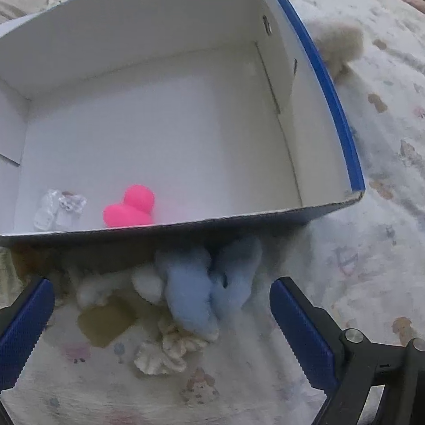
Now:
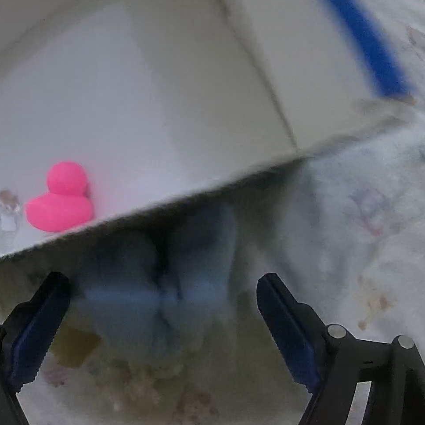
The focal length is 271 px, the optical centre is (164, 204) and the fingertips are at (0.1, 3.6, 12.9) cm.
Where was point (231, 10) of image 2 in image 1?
[282, 110]
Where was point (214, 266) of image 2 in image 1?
[247, 275]
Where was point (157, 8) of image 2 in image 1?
[230, 90]
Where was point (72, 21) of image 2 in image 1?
[158, 76]
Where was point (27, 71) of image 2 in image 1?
[111, 103]
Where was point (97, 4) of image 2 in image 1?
[182, 69]
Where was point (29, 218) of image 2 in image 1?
[105, 218]
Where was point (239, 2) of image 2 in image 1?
[292, 110]
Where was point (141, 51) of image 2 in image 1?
[212, 119]
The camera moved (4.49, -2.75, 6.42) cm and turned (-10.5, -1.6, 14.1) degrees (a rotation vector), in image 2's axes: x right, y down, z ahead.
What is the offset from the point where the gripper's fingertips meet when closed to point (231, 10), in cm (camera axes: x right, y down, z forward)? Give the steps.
In image 1: (282, 110)
Lens distortion: too large to triangulate
Estimated depth: about 13.6 cm
Right of the camera: about 4.3 cm
Down from the camera: about -12.4 cm
Offset = (right, down, depth) - fingertips = (4.3, -12.4, 13.6) - (0.1, 3.6, 12.9) = (4.2, -16.0, 0.7) cm
Between the fingers? no
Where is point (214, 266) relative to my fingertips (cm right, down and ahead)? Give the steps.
In image 1: (247, 275)
Lens distortion: small
Without the rotation = (247, 275) rotated by (10.5, 1.6, -14.1) degrees = (262, 202)
Parallax in y = 202 - 266 = -64 px
Pixels from centre = 202 - 204 = -2 px
Depth = (focal length * move down - pixels from centre * move ahead) / parallax = (271 * (-2.75) - (-2) * 6.42) / (-64) = (-745.25 - (-12.84)) / (-64) = -732.41 / (-64) = 11.4 cm
Right of the camera = (x - centre x) * depth / focal length = (214 - 164) * 11.4 / 271 = 2.1 cm
Down from the camera = (y - centre y) * depth / focal length = (266 - 204) * 11.4 / 271 = 2.6 cm
Offset = (right, down, depth) - fingertips = (2.1, 2.6, 11.4) - (0.1, 3.6, 12.9) = (2.0, -1.0, -1.5) cm
Between the fingers? maybe
